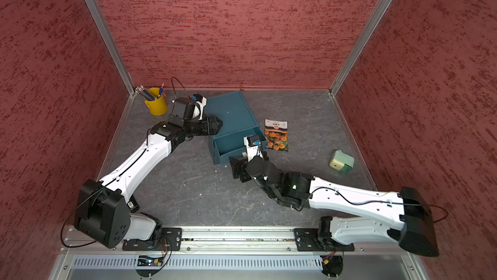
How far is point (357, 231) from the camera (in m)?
0.561
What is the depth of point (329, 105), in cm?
119.6
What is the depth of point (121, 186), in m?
0.435
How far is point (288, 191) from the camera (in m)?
0.535
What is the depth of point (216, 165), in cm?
93.7
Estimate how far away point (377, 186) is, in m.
0.933
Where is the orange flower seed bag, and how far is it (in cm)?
(276, 131), 105.7 cm
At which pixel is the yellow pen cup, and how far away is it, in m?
(156, 107), 1.054 m
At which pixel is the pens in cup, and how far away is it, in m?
(139, 89), 0.985 m
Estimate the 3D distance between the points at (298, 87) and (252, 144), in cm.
76.4
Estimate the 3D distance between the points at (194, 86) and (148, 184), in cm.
60.8
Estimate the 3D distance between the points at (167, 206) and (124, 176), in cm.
44.0
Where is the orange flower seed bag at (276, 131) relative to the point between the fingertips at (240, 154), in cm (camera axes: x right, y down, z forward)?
20.3, -5.1, 30.0
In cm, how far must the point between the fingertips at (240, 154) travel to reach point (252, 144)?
13.5
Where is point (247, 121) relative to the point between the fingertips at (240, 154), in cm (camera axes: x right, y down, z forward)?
3.2, -11.4, 6.5
